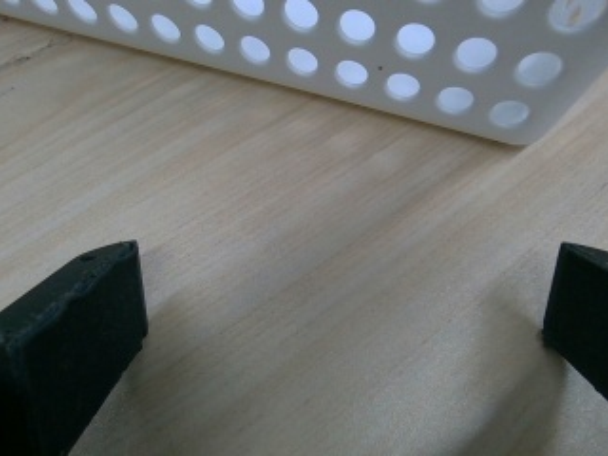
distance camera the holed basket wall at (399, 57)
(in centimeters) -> Approx. 10.6 cm
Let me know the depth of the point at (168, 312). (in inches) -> Approx. 4.0 in
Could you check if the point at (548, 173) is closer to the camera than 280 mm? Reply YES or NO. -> YES
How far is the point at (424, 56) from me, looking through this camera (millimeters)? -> Approx. 103 mm
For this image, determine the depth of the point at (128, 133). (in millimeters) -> Approx. 127 mm
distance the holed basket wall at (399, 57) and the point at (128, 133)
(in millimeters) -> Approx. 83 mm
